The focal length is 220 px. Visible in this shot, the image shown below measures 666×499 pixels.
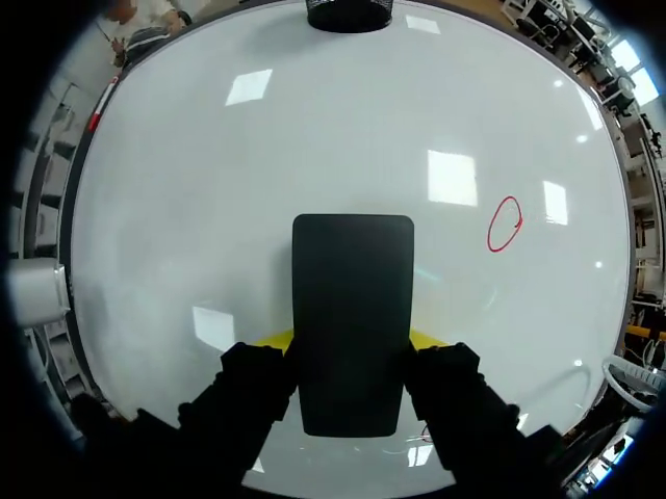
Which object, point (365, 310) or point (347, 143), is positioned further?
point (347, 143)

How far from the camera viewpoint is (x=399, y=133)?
11.7 centimetres

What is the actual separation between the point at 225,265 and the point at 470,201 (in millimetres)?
153

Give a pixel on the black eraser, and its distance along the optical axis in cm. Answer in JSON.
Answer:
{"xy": [353, 313], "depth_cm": 8.3}

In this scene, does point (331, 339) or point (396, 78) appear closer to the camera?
point (331, 339)

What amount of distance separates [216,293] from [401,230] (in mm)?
112

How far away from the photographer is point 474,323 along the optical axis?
0.114 meters

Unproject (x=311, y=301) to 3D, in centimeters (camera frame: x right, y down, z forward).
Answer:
(-1.3, 2.0, 8.3)

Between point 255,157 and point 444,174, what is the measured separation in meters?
0.115

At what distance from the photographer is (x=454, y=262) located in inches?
4.52

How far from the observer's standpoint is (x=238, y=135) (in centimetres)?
11.8

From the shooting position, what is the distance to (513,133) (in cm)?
11.5

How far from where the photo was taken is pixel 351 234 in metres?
0.083

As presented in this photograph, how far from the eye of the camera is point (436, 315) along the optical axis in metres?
0.114

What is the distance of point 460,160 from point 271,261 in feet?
0.423

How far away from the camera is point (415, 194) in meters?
0.116

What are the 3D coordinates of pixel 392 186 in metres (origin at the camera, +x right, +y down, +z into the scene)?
(0.026, -0.035, 0.116)
